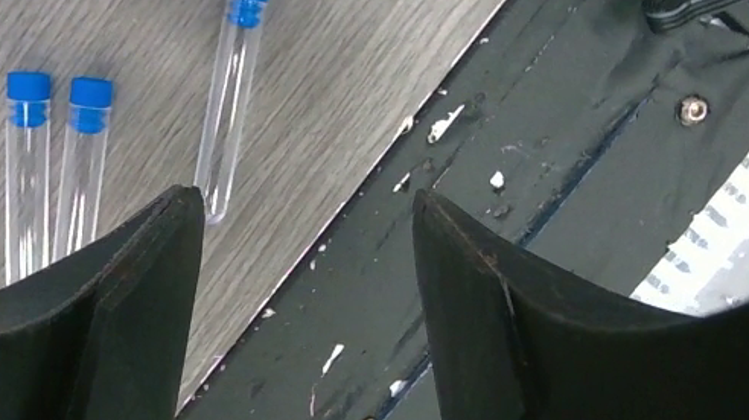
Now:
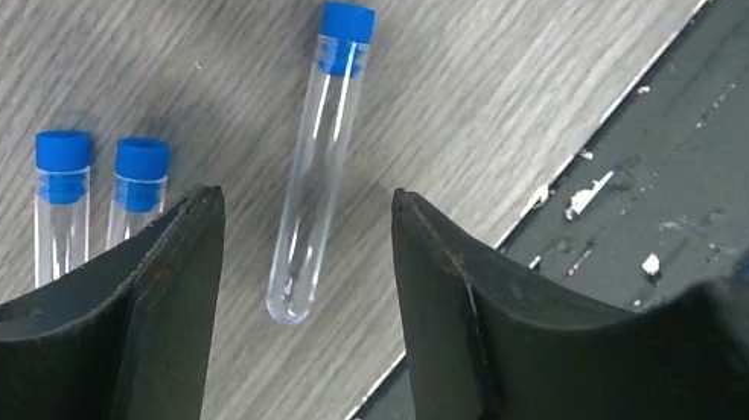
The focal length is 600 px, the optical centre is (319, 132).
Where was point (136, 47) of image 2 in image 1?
[86, 7]
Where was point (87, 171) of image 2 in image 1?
[48, 103]
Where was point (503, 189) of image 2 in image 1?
[377, 119]
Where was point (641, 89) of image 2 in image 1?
[482, 40]
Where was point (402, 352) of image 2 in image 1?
[302, 252]
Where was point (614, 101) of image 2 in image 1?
[461, 50]
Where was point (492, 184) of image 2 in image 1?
[368, 115]
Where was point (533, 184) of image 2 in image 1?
[401, 115]
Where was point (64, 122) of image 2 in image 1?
[30, 66]
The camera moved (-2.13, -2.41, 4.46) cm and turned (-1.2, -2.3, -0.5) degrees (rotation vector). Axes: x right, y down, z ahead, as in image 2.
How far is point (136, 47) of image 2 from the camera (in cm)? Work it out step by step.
In image 1: (86, 7)
Lens distortion: small
With the camera's turn undone = (86, 7) rotated by (1.2, 2.3, 0.5) degrees = (113, -6)
Parallax in y = -6 - 47 = -53 px
Pixels from centre = -6 - 132 = -138 px
Depth = (focal length * move down - pixels from centre * move ahead) / parallax = (600 * (-2.41) - (-138) * 4.46) / (-53) = (-1446 - (-615.48)) / (-53) = -830.52 / (-53) = 15.7 cm
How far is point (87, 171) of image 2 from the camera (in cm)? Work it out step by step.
In image 1: (48, 103)
Lens distortion: small
With the camera's turn undone = (48, 103) rotated by (1.2, 2.3, 0.5) degrees = (76, 89)
Parallax in y = 89 - 171 = -82 px
Pixels from centre = 89 - 132 = -43 px
Depth = (focal length * move down - pixels from centre * move ahead) / parallax = (600 * (-2.41) - (-43) * 4.46) / (-82) = (-1446 - (-191.78)) / (-82) = -1254.22 / (-82) = 15.3 cm
